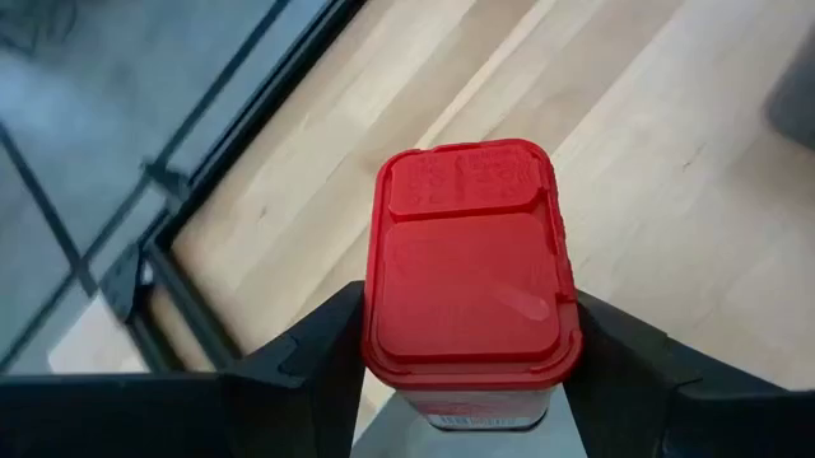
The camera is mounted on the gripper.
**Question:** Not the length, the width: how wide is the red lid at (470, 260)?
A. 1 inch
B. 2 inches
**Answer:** B

